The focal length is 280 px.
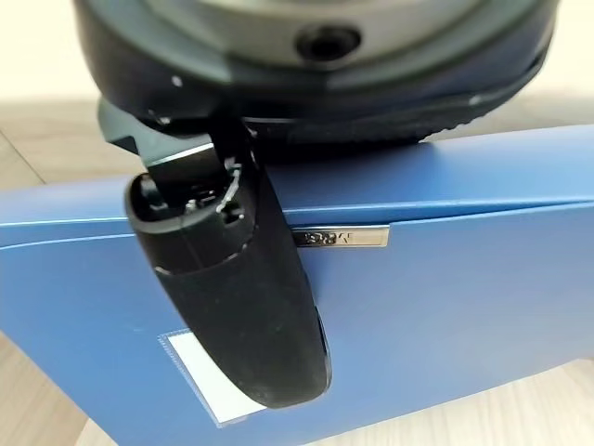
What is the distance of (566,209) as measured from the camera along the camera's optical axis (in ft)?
0.290

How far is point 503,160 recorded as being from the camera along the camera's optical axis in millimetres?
98

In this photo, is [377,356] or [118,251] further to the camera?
[377,356]

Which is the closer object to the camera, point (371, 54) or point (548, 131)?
point (371, 54)

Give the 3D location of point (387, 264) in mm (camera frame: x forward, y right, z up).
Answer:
(94, 30, -11)

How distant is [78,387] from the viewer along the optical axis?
121mm

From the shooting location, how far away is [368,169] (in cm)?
9.3

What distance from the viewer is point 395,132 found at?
0.227ft

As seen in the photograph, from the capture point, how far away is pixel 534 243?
96 mm

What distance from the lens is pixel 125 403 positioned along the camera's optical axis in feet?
0.440

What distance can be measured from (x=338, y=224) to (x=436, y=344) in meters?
0.088

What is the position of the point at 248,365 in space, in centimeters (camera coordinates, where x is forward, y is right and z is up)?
(7.6, -1.3, -3.6)

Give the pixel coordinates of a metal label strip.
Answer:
[340, 238]

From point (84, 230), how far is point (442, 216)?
10.7 centimetres

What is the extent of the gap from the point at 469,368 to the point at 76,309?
183 millimetres

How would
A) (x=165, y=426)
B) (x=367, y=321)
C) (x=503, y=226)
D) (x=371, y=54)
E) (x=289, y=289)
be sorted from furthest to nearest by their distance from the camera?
(x=165, y=426)
(x=367, y=321)
(x=503, y=226)
(x=289, y=289)
(x=371, y=54)

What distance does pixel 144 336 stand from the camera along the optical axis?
10.9 cm

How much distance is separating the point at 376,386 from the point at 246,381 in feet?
0.318
